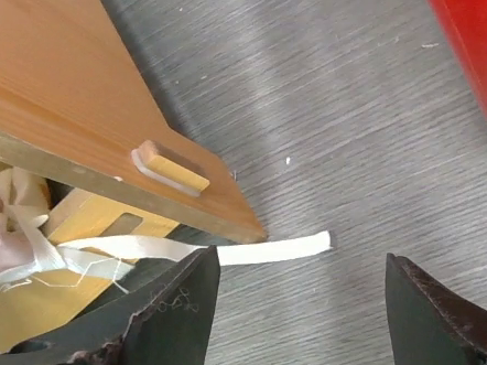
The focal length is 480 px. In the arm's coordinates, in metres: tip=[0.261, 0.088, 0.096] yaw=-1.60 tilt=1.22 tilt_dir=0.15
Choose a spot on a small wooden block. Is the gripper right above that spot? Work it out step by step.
Small wooden block: pixel (171, 165)
Spot straight below the gripper: (386, 295)
Gap right in the picture ≈ -0.058 m
Gap up in the picture ≈ 0.045 m
Picture right, in the arm's axes = (cos(yaw), sin(yaw)) = (cos(-1.60), sin(-1.60)) = (-0.029, -1.000)
Picture up, in the arm's axes = (-sin(yaw), cos(yaw)) = (1.000, -0.029)
Move = gap right × picture right + gap up × picture up = -0.058 × (-0.029, -1.000) + 0.045 × (1.000, -0.029) = (0.047, 0.057) m
Goal = tip + move = (0.261, 0.088) + (0.047, 0.057) = (0.308, 0.145) m
Length of the move = √(0.047² + 0.057²) = 0.074 m
Lined up (within 0.02 m)? 0.074 ≥ 0.02, so no
